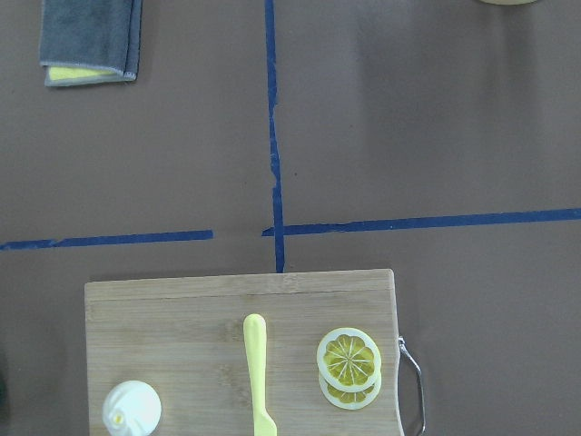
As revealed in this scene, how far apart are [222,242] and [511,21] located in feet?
1.164

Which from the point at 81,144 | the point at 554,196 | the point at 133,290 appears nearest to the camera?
the point at 554,196

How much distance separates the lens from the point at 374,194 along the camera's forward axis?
41.4 cm

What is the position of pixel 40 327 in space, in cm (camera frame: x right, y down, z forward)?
(-29.3, 12.9, 48.9)

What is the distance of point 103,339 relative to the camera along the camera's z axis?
452mm

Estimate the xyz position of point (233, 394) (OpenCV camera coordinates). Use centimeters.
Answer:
(-5.8, 17.7, 41.8)

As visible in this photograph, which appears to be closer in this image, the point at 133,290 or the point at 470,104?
the point at 470,104

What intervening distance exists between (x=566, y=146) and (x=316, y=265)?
256 millimetres

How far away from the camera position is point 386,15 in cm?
41.8

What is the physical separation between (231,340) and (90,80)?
1.089 feet

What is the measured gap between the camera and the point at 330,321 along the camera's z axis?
40.1 cm

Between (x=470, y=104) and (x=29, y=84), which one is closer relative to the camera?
(x=470, y=104)

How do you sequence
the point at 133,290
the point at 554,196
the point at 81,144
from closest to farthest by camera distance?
the point at 554,196, the point at 133,290, the point at 81,144

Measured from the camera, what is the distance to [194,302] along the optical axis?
0.431m

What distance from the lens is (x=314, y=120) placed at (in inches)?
16.90

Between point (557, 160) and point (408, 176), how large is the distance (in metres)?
0.132

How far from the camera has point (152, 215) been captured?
46.4 centimetres

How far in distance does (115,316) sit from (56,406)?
140 mm

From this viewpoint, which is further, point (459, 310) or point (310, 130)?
point (310, 130)

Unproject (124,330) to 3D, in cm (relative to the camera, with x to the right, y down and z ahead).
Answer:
(-17.8, 12.1, 44.7)

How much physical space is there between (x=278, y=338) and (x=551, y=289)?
0.839 feet

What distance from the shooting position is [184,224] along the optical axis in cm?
45.6

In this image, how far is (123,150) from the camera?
0.474 metres
